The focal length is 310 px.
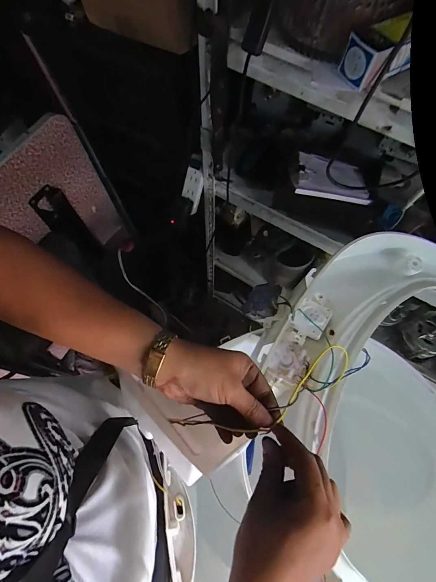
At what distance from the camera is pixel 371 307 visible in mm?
524

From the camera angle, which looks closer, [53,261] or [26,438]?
[26,438]

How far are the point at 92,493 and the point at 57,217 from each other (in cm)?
62.2

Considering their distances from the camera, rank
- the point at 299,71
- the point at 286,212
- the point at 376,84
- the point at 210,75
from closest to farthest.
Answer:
the point at 376,84, the point at 299,71, the point at 210,75, the point at 286,212

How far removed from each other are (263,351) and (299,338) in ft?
0.39

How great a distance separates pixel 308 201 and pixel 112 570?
0.61m

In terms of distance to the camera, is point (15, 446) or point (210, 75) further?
point (210, 75)

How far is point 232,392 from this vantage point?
27.7 centimetres

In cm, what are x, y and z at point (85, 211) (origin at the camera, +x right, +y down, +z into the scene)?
(-33.1, -19.8, 76.9)

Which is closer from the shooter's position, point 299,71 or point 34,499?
point 34,499

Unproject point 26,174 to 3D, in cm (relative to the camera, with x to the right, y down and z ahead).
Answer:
(-36.6, -22.3, 58.9)

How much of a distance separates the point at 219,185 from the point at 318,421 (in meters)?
0.50

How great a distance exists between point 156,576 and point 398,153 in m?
0.81

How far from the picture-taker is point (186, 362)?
10.58 inches

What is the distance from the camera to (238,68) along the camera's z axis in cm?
44.0

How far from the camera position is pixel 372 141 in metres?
0.60

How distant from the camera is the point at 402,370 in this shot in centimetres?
55.1

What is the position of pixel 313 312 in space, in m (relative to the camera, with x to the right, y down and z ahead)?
(0.160, 0.036, 0.513)

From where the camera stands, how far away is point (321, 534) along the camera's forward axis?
0.22m

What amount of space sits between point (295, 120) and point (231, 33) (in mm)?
277

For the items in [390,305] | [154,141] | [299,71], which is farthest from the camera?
[154,141]

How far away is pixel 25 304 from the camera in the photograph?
27.7 centimetres

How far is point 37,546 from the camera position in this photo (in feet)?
0.55
